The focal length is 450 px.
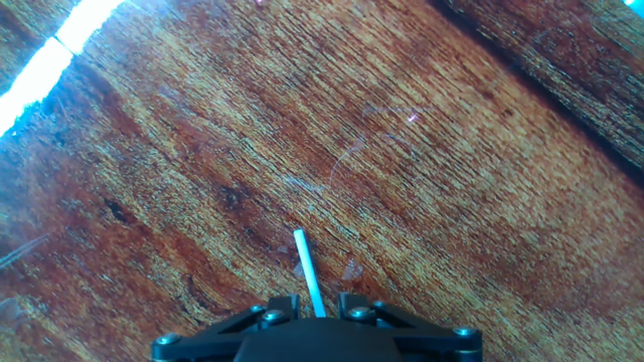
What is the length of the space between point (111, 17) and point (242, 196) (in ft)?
0.42

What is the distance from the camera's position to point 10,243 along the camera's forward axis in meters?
0.29

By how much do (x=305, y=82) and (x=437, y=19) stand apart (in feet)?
0.26

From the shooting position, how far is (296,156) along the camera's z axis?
26.4 cm

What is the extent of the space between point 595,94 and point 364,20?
0.13 metres

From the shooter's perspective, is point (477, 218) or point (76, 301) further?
point (76, 301)

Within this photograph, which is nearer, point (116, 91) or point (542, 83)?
point (542, 83)

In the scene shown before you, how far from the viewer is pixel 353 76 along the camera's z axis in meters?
0.26

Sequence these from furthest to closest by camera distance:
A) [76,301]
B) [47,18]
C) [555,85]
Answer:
[76,301], [47,18], [555,85]

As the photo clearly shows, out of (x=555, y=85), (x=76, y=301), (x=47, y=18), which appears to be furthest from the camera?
(x=76, y=301)

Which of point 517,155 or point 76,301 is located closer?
point 517,155

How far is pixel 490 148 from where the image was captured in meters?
0.25

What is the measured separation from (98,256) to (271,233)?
111 mm

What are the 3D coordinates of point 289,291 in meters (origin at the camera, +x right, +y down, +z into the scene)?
(-0.022, 0.069, 0.274)

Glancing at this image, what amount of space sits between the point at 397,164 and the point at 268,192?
78mm

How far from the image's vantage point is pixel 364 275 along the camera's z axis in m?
0.27

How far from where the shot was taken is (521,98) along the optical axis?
24.8cm

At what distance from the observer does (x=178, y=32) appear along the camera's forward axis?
0.857 feet

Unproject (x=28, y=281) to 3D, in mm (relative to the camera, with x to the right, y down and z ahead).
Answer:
(-189, 66, 290)

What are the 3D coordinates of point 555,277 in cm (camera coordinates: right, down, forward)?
(13.0, 5.6, 25.7)

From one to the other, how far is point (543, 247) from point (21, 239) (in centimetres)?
31.5

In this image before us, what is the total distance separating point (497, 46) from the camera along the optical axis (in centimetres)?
24.6

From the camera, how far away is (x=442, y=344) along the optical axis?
4.55 inches
